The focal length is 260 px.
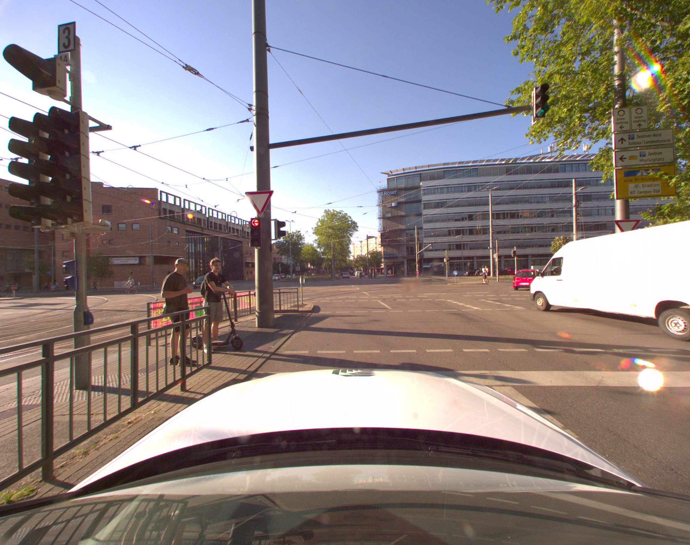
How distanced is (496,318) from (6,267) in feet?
281

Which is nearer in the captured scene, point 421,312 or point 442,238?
point 421,312

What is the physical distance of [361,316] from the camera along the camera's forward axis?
8.86 meters

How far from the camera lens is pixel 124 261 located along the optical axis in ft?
172

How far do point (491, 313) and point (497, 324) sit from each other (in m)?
2.13

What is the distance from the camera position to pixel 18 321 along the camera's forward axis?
424 inches

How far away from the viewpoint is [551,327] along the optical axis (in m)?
6.79

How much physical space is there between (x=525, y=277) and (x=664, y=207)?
8.70m

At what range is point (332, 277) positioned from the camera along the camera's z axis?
6733 cm

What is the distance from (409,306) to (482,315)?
3.20 meters

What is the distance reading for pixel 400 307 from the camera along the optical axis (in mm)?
11200

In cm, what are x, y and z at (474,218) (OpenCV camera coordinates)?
(2822, -1165, 5860)

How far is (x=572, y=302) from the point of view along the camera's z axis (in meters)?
8.28

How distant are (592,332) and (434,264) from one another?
188 feet

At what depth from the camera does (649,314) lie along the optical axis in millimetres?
6155

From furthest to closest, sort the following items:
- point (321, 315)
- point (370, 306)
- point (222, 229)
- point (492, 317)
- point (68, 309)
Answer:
point (222, 229) > point (68, 309) > point (370, 306) > point (321, 315) > point (492, 317)

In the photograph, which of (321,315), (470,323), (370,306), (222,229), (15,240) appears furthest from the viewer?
(222,229)

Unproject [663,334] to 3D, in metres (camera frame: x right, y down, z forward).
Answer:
(7.25, 1.46, 5.97)

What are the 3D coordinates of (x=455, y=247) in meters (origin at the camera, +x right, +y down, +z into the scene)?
(24.12, -5.24, 58.85)

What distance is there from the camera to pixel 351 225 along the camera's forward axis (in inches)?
2827

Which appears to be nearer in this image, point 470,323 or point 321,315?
point 470,323

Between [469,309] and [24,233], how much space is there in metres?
81.9
